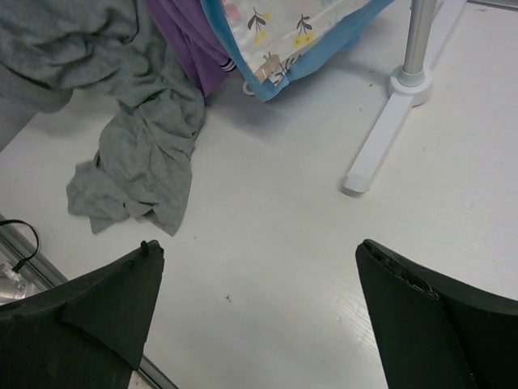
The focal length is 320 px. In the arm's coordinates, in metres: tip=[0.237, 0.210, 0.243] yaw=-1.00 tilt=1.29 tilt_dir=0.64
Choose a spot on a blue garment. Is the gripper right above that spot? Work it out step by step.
Blue garment: pixel (342, 36)
Going straight down, the gripper lands at: (312, 307)
Offset right in the picture ~ 0.074 m
Offset up in the picture ~ 0.321 m
Picture right, in the arm's axes = (cos(yaw), sin(yaw)) = (cos(-1.00), sin(-1.00)) = (0.540, -0.841)
Picture up, in the arm's axes = (-sin(yaw), cos(yaw)) = (0.841, 0.540)
Move = offset right * picture right + offset up * picture up = 0.074 * (0.540, -0.841) + 0.321 * (0.841, 0.540) = (0.310, 0.111) m
New position = tip + move = (0.237, 0.210) + (0.310, 0.111) = (0.547, 0.321) m
Distance to move = sqrt(0.310**2 + 0.111**2) = 0.329 m
Lined up (within 0.02 m)? 0.329 >= 0.02, so no
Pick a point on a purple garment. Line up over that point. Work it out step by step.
Purple garment: pixel (180, 19)
Going straight down, the gripper lands at: (312, 307)
Offset right in the picture ~ -0.105 m
Offset up in the picture ~ 0.291 m
Picture right, in the arm's axes = (cos(yaw), sin(yaw)) = (cos(-1.00), sin(-1.00)) = (0.540, -0.841)
Picture up, in the arm's axes = (-sin(yaw), cos(yaw)) = (0.841, 0.540)
Move = offset right * picture right + offset up * picture up = -0.105 * (0.540, -0.841) + 0.291 * (0.841, 0.540) = (0.188, 0.245) m
New position = tip + move = (0.237, 0.210) + (0.188, 0.245) = (0.425, 0.455) m
Distance to move = sqrt(0.188**2 + 0.245**2) = 0.309 m
Lined up already (within 0.02 m)? 0.309 >= 0.02, so no
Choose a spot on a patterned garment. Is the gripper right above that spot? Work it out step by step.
Patterned garment: pixel (273, 32)
Going straight down, the gripper lands at: (312, 307)
Offset right in the picture ~ -0.001 m
Offset up in the picture ~ 0.243 m
Picture right, in the arm's axes = (cos(yaw), sin(yaw)) = (cos(-1.00), sin(-1.00)) = (0.540, -0.841)
Picture up, in the arm's axes = (-sin(yaw), cos(yaw)) = (0.841, 0.540)
Move = offset right * picture right + offset up * picture up = -0.001 * (0.540, -0.841) + 0.243 * (0.841, 0.540) = (0.204, 0.132) m
New position = tip + move = (0.237, 0.210) + (0.204, 0.132) = (0.441, 0.342) m
Distance to move = sqrt(0.204**2 + 0.132**2) = 0.243 m
Lined up (within 0.02 m)? 0.243 >= 0.02, so no
